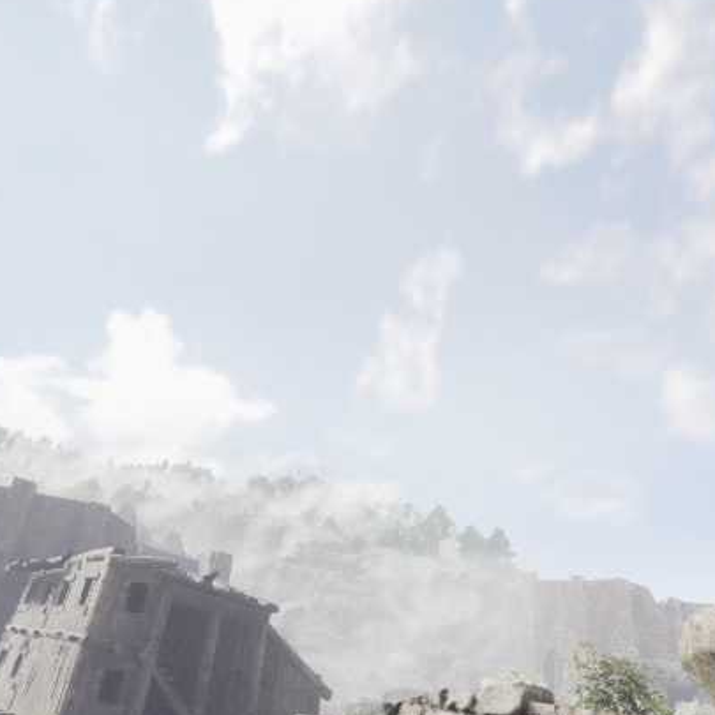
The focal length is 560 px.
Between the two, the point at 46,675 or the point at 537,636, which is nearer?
the point at 46,675

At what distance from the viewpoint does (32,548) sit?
95.8 feet

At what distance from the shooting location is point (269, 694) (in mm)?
22281

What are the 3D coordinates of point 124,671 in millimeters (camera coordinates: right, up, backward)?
(-7713, -10456, -16844)

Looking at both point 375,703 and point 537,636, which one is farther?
point 537,636

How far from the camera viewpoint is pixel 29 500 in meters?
29.8

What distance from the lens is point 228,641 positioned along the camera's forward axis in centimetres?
2185

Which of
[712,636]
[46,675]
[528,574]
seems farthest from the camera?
[528,574]

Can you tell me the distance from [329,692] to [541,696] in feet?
69.3

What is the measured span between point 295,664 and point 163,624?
8228 mm

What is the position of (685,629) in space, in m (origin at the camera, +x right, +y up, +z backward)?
(1.23, -1.05, -2.11)

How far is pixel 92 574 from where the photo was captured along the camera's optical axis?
18.1 m

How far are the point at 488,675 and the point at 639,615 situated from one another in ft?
92.3

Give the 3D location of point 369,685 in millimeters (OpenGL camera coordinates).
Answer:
(1572, -46968, -74718)

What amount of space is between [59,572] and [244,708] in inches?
373

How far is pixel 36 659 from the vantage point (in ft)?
59.3

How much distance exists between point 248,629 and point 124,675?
6697mm

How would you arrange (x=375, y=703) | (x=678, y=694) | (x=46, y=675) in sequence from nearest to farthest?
(x=375, y=703)
(x=46, y=675)
(x=678, y=694)

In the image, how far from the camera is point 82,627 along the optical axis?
1691 cm

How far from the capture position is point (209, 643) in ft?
62.5

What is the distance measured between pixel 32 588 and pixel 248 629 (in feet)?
32.0

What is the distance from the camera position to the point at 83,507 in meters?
31.5

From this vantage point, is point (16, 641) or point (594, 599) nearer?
point (16, 641)
